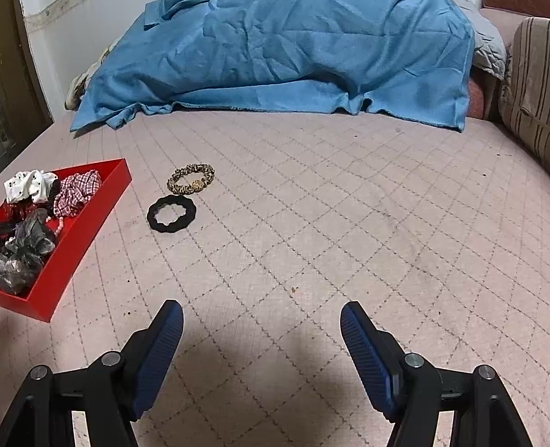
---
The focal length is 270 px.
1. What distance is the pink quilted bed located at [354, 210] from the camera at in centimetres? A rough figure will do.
The camera's distance to the pink quilted bed located at [354, 210] comes out to 27 centimetres.
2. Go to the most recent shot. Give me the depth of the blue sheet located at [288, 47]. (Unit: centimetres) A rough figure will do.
The blue sheet located at [288, 47] has a depth from the camera of 46 centimetres.
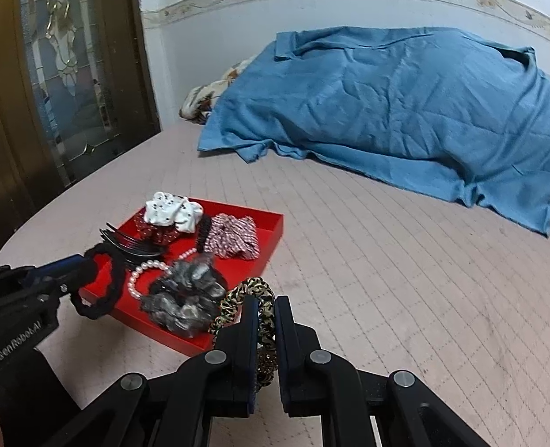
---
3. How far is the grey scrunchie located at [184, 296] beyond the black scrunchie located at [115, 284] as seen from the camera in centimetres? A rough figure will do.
The distance from the camera to the grey scrunchie located at [184, 296] exceeds that to the black scrunchie located at [115, 284] by 11 centimetres.
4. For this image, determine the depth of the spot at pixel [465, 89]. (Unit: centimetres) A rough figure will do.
The estimated depth of the spot at pixel [465, 89] from the camera is 42 centimetres.
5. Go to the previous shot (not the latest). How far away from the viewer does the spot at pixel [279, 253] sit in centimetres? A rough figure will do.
Judging by eye, the spot at pixel [279, 253] is 23 centimetres from the camera.
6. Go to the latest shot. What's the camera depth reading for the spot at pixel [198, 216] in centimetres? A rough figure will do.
The camera is separated from the spot at pixel [198, 216] by 41 centimetres.
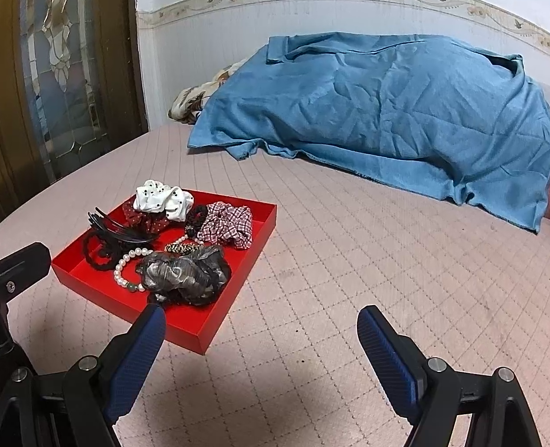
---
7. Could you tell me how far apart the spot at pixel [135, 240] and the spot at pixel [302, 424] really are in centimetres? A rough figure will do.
The spot at pixel [302, 424] lies at a distance from the spot at pixel [135, 240] of about 28 centimetres.
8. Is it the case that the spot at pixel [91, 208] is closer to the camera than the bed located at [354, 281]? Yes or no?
no
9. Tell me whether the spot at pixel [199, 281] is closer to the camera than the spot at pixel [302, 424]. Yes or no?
no
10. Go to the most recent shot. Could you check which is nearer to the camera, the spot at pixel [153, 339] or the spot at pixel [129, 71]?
Between the spot at pixel [153, 339] and the spot at pixel [129, 71], the one more in the foreground is the spot at pixel [153, 339].
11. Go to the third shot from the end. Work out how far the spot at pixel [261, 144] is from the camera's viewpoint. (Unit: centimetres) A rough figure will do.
The spot at pixel [261, 144] appears at a camera distance of 39 centimetres.
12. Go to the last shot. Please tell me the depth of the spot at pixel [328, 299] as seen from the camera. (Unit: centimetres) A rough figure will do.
Along the camera's viewing axis, the spot at pixel [328, 299] is 29 centimetres out.
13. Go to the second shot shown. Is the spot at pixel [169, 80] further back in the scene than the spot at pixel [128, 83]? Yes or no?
yes
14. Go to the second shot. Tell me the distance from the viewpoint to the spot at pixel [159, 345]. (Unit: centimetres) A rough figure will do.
The distance from the camera to the spot at pixel [159, 345] is 25 centimetres.
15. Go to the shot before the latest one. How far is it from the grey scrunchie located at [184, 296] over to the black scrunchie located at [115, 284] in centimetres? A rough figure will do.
The segment joining the grey scrunchie located at [184, 296] and the black scrunchie located at [115, 284] has a length of 11 centimetres.
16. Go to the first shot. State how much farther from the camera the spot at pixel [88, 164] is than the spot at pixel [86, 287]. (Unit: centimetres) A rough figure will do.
The additional distance from the camera to the spot at pixel [88, 164], beyond the spot at pixel [86, 287], is 12 centimetres.
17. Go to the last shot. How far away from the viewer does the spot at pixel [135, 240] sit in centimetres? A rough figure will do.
The z-distance from the camera to the spot at pixel [135, 240] is 31 centimetres.
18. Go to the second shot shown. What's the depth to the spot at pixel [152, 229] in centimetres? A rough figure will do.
In camera coordinates, the spot at pixel [152, 229] has a depth of 37 centimetres.
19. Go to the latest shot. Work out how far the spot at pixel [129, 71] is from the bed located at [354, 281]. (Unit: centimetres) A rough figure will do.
The straight-line distance between the spot at pixel [129, 71] and the bed located at [354, 281] is 131 centimetres.
